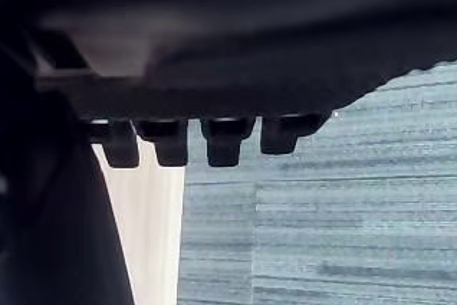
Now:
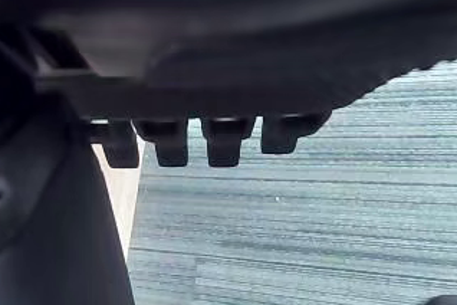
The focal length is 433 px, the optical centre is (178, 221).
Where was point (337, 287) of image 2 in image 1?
[406, 194]
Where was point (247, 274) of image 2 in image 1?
[310, 193]
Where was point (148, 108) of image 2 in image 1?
on the gripper
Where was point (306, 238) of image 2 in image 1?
[370, 149]
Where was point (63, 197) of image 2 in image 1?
on the gripper
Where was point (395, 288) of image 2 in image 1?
out of view
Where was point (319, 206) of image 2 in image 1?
[381, 116]
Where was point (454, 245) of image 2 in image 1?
out of view
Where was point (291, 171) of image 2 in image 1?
hidden
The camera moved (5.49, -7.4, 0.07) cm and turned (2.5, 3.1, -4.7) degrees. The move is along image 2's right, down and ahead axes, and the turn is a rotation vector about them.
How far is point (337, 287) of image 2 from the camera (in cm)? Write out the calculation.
In image 1: (406, 194)
Lens distortion: small
Corrected for the turn = (406, 194) rotated by (-2.5, -3.1, 4.7) degrees = (377, 231)
Shift in y = 231 - 287 = -56 px
Pixels from centre = 231 - 221 = 10 px
Depth = (focal length · move down - pixels from centre · move ahead) / shift = (433 · (-7.4) - 10 · 0.07) / (-56) = (-3204.2 - 0.7) / (-56) = -3204.9 / (-56) = 57.2 cm
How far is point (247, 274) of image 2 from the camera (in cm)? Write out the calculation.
In image 1: (310, 193)
Lens distortion: small
Corrected for the turn = (310, 193) rotated by (-2.5, -3.1, 4.7) degrees = (286, 222)
Shift in y = 222 - 274 = -52 px
Pixels from centre = 222 - 221 = 1 px
Depth = (focal length · move down - pixels from centre · move ahead) / shift = (433 · (-7.4) - 1 · 0.07) / (-52) = (-3204.2 - 0.07) / (-52) = -3204.27 / (-52) = 61.6 cm
